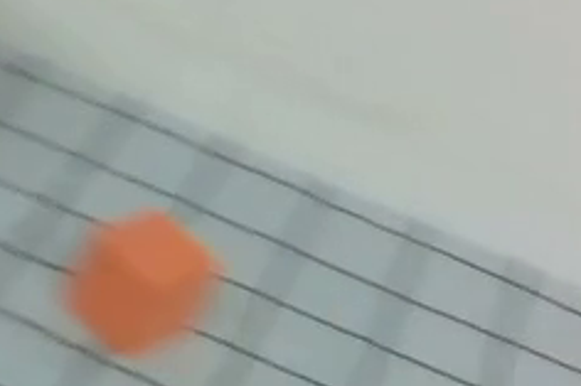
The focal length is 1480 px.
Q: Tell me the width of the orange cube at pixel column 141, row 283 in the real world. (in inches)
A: 2.0 in.
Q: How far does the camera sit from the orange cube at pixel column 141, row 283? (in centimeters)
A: 51.8 cm.
